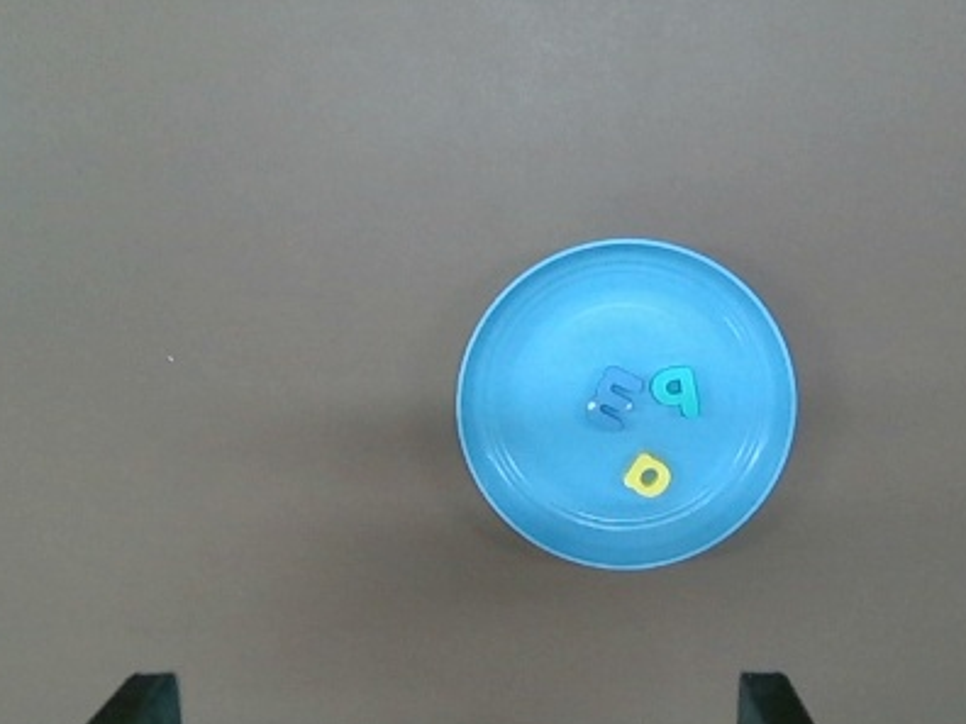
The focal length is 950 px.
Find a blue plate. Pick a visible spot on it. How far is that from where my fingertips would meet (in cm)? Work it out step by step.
Where the fingertips would meet: at (462, 694), depth ≈ 16.4 cm
Blue plate: at (625, 405), depth ≈ 56.6 cm
Ahead = object depth - fingertip depth = 56.6 - 16.4 = 40.2 cm
Right of the fingertips ≈ 7.2 cm
Down from the fingertips ≈ -2.1 cm
Total distance = sqrt(ahead^2 + right^2 + down^2) = sqrt(40.2^2 + 7.2^2 + (-2.1)^2) = 40.9 cm
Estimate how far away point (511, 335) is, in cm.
56.2
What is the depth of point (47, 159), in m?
0.570
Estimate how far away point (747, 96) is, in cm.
54.6
